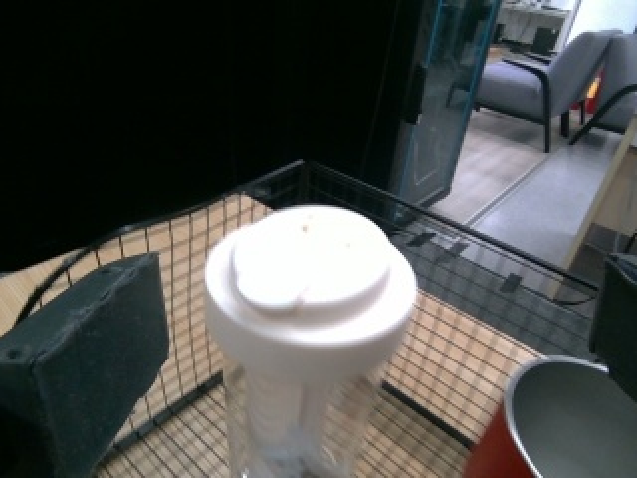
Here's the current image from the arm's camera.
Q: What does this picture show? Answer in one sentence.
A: It shows a gripper's view of a clear, white-lidded container in a black wire basket, with a red cup nearby and grey armchairs in the background.
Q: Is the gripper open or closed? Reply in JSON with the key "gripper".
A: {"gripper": "open"}
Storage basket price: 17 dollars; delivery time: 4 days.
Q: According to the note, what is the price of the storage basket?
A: 17 dollars
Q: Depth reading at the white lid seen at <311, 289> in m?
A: Around 0.15 m
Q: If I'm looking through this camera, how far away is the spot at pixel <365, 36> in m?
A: Around 1.23 m
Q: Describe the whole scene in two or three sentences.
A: A clear container with a white lid stands in a black wire basket on a wooden surface, between two dark gripper fingers. A red cup with a grey interior is at the lower right. In the background there is a large black area, a glass panel and some grey armchairs with dark frames.
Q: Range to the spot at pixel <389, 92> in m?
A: Around 1.29 m
